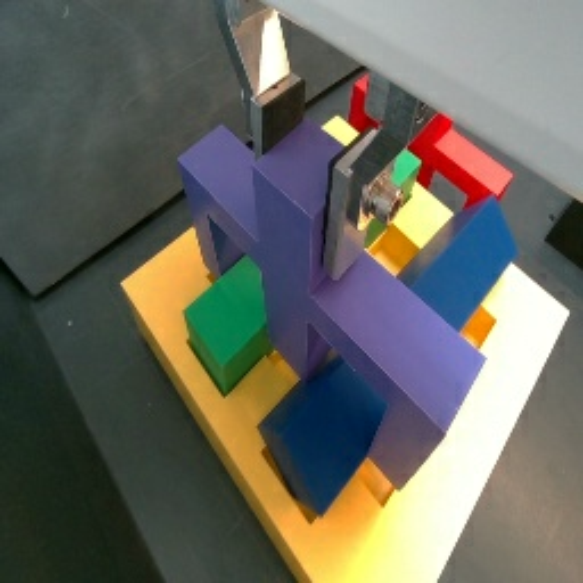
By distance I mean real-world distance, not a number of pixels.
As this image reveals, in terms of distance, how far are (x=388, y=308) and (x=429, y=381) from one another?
0.086 feet

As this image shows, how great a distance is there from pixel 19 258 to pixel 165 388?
14.4 cm

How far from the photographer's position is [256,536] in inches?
9.08

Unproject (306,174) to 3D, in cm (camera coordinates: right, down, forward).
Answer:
(0.8, -3.3, 13.0)

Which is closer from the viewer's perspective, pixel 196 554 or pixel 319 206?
pixel 319 206

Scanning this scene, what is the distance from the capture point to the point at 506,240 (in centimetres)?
25.0

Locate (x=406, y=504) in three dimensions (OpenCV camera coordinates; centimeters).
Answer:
(6.7, 8.7, 19.5)

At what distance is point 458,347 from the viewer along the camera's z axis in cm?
13.6

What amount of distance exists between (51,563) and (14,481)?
0.034 metres

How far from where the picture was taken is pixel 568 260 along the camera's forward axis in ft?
1.154

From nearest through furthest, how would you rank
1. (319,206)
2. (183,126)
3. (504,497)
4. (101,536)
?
(319,206)
(101,536)
(504,497)
(183,126)

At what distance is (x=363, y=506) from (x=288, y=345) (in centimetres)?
7.8

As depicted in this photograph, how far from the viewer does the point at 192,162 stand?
185mm

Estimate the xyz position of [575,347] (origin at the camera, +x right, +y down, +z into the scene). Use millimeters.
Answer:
(253, 35, 308)

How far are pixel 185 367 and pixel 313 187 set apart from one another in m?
0.136

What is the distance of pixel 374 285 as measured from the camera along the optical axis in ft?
0.488

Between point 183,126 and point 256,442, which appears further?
point 183,126

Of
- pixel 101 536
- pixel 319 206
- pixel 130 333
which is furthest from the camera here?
pixel 130 333

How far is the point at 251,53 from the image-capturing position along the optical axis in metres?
0.121

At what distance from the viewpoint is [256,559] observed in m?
0.225

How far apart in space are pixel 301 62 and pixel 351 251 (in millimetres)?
327

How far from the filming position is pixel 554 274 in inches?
13.50

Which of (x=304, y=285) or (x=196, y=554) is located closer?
(x=304, y=285)
